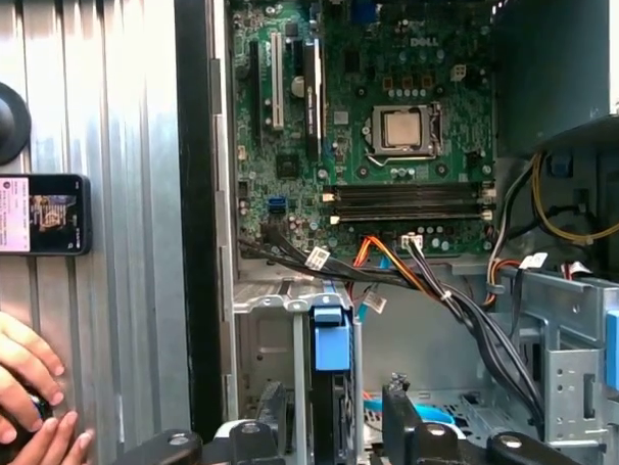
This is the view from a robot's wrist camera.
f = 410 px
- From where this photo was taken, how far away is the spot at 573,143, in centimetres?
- Approximately 33.5 cm
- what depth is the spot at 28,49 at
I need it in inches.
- Approximately 15.8 in
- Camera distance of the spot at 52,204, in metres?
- Approximately 0.389 m
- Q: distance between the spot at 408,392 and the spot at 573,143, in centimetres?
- Approximately 27.6 cm
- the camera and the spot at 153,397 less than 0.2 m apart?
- No
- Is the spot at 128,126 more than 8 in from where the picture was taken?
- Yes
